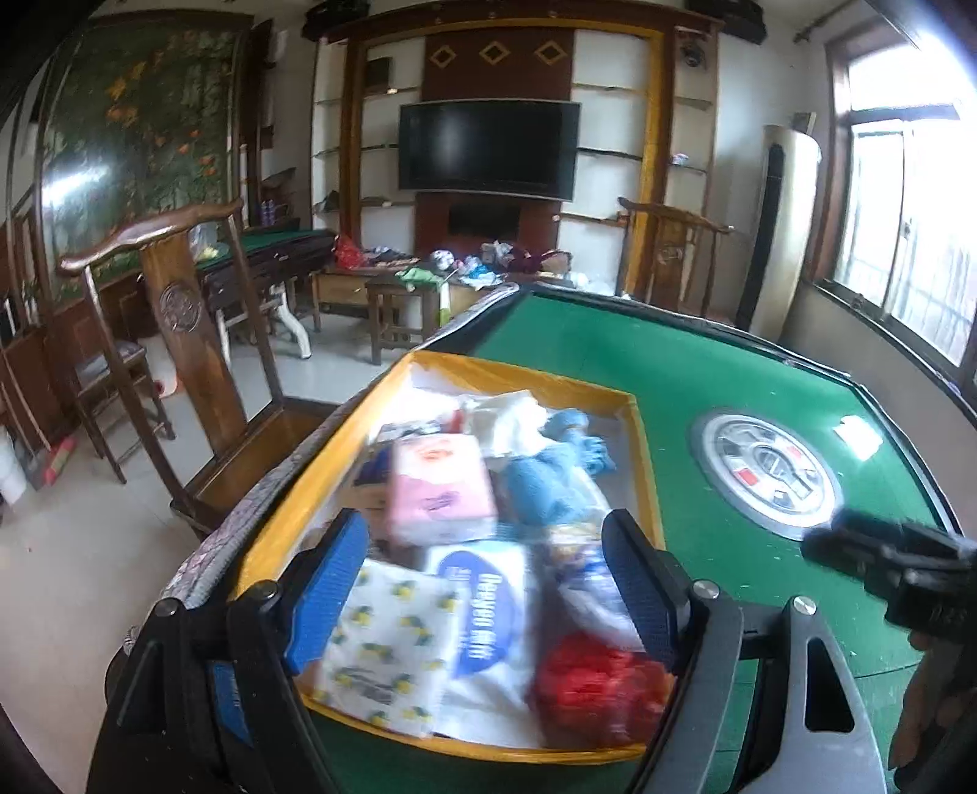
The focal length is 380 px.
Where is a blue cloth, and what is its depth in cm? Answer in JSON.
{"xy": [549, 483], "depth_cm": 20.8}
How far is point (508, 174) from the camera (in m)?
2.010
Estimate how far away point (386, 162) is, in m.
2.242
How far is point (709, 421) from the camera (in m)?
0.387
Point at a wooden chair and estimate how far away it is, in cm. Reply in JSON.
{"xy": [182, 341], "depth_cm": 51.7}
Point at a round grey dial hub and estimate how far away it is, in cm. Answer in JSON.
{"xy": [764, 469], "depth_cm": 31.7}
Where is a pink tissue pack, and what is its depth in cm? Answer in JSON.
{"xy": [441, 488], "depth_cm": 19.3}
